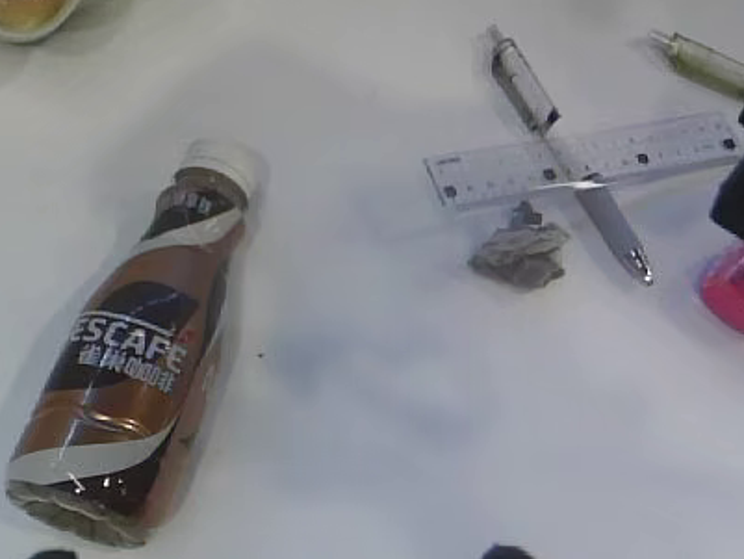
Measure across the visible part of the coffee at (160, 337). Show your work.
Real size ≈ 16.8 cm
Edges: (70, 531), (249, 151)
Size in the image = √((249 - 70)² + (531 - 151)²) = 420 px
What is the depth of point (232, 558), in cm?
35.1
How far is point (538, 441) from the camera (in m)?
0.375
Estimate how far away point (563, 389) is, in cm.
38.4
